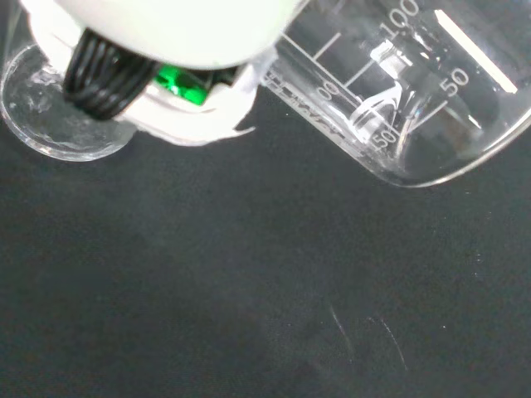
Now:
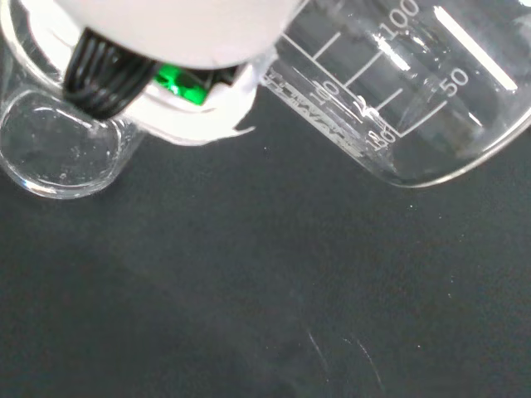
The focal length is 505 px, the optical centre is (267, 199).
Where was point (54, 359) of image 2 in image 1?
[64, 332]
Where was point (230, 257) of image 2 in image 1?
[249, 229]
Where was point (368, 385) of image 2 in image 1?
[393, 366]
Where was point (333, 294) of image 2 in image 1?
[357, 271]
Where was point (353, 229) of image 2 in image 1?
[377, 203]
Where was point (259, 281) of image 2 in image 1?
[280, 255]
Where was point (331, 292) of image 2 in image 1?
[354, 268]
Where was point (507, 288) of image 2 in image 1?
out of view
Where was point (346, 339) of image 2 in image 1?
[370, 318]
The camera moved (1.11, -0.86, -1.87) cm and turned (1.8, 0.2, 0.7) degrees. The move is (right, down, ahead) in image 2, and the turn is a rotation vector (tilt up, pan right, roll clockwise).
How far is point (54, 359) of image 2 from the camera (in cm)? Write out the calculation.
In image 1: (64, 332)
Lens distortion: small
With the camera's turn undone = (64, 332) rotated by (-1.8, -0.2, -0.7) degrees = (62, 352)
Shift in x = 62 − 54 = 8 px, too small to triangulate
Depth ≈ 22.5 cm
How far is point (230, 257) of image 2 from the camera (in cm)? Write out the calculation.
In image 1: (249, 229)
Lens distortion: small
With the camera's turn undone = (249, 229) rotated by (-1.8, -0.2, -0.7) degrees = (248, 245)
Shift in x = 248 − 230 = 18 px
Pixels from centre = 248 − 267 = -19 px
Depth = (focal length × move right − pixels from centre × move ahead) ÷ shift = (505 × 1.11 − (-19) × (-1.87)) ÷ 18 = (560.55 − 35.53) ÷ 18 = 525.02 ÷ 18 = 29.2 cm
